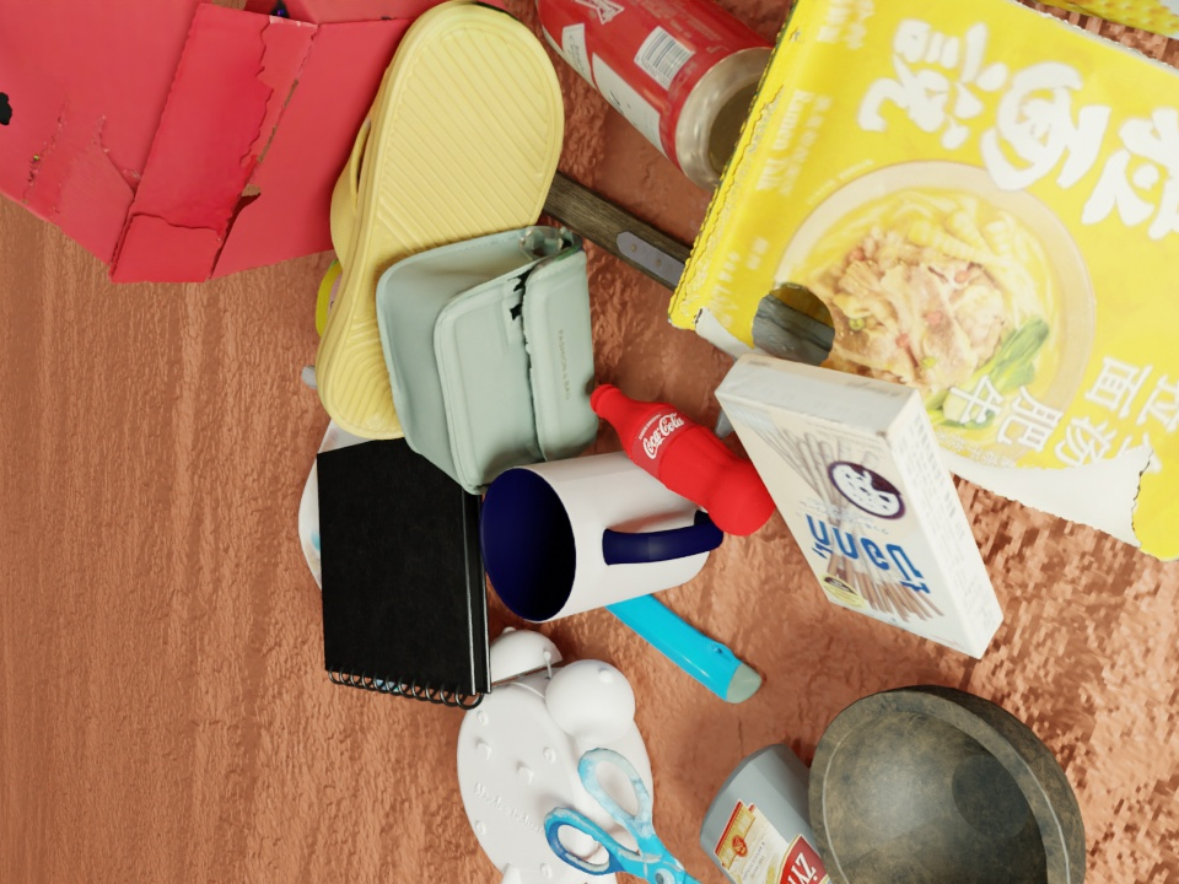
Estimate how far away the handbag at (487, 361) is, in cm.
60.4
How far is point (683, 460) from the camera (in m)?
0.55
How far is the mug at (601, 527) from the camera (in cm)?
58.2
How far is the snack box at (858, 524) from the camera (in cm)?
46.0
